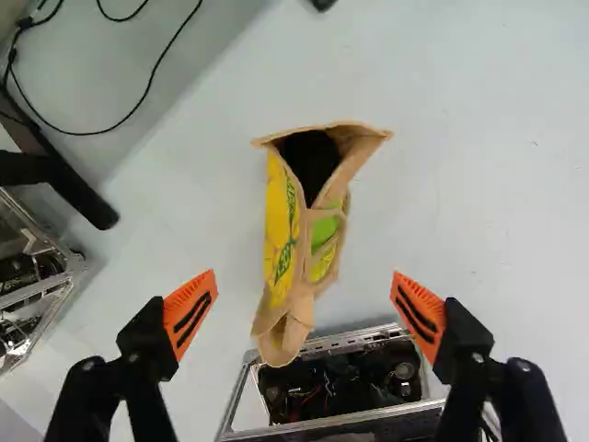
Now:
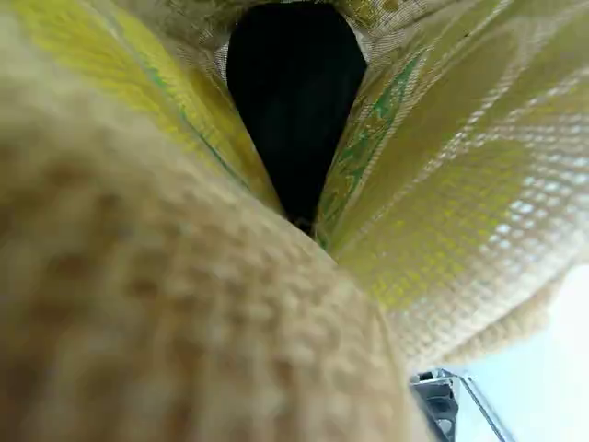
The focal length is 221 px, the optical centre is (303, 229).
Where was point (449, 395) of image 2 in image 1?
[412, 347]
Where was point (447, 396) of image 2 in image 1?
[410, 348]
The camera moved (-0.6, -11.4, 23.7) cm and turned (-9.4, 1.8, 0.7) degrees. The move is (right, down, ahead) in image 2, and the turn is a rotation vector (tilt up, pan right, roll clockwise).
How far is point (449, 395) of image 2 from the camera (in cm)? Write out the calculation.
Match in image 1: (412, 347)
Lens distortion: small
Corrected for the turn = (412, 347) rotated by (9.4, -1.8, -0.7) degrees = (398, 301)
Shift in y = 301 - 395 = -94 px
Pixels from centre = 301 - 229 = 72 px
Depth = (focal length * move down - pixels from centre * move ahead) / shift = (221 * (-11.4) - 72 * 23.7) / (-94) = (-2519.4 - 1706.4) / (-94) = -4225.8 / (-94) = 45.0 cm
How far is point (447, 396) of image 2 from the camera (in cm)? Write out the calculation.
Match in image 1: (410, 348)
Lens distortion: small
Corrected for the turn = (410, 348) rotated by (9.4, -1.8, -0.7) degrees = (396, 302)
Shift in y = 302 - 396 = -94 px
Pixels from centre = 302 - 229 = 73 px
Depth = (focal length * move down - pixels from centre * move ahead) / shift = (221 * (-11.4) - 73 * 23.7) / (-94) = (-2519.4 - 1730.1) / (-94) = -4249.5 / (-94) = 45.2 cm
